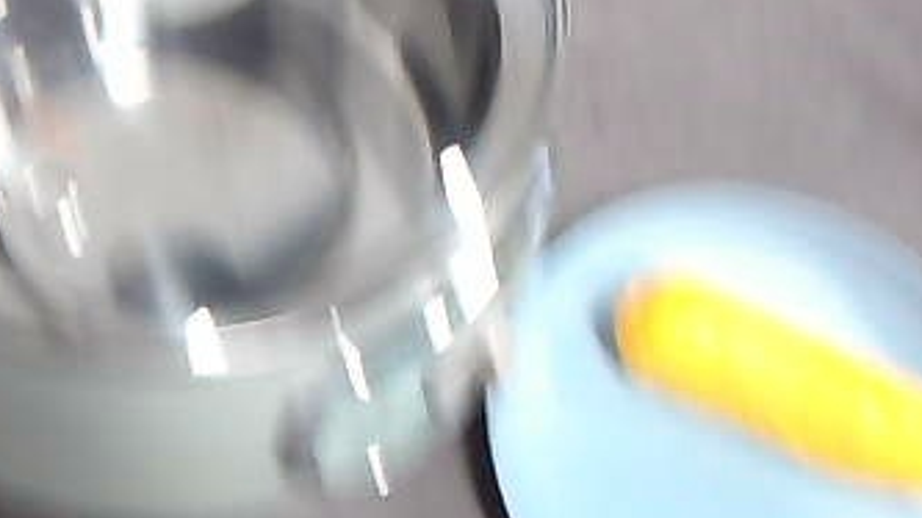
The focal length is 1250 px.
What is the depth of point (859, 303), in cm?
47.8
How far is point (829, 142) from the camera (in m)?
0.524
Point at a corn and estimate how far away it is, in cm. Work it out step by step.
Pixel: (840, 411)
Opposite edges: (776, 443), (822, 340)
Size in the image = √((822 - 776)² + (443 - 340)²) = 113 px
Physical size ≈ 3.9 cm
Distance from the camera = focal length × physical size / size in the image = 1250 × 3.9 / 113 = 43.1 cm
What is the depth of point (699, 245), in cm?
48.4
